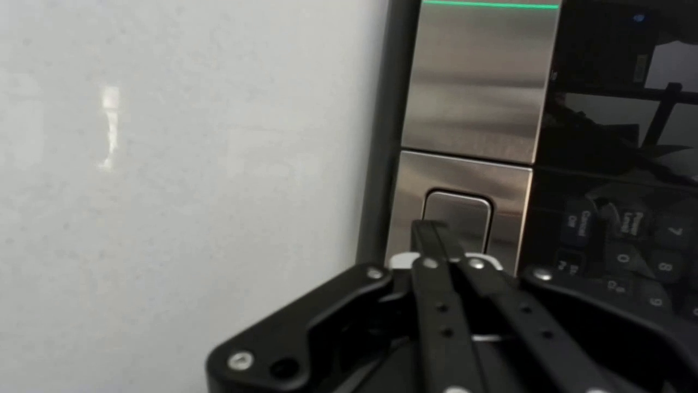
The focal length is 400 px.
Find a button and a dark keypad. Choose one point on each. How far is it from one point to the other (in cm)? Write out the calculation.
Button: pixel (570, 261), depth ≈ 17.7 cm
Dark keypad: pixel (580, 210), depth ≈ 17.4 cm
Difference in the image plane ≈ 2.2 cm
Depth difference = 17.7 - 17.4 = 0.3 cm
Straight-line distance = √(difference in the image plane² + depth difference²) = √(2.2² + 0.3²) = 2.2 cm
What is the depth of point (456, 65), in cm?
17.8
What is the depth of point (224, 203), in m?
0.106
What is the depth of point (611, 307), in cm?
10.2
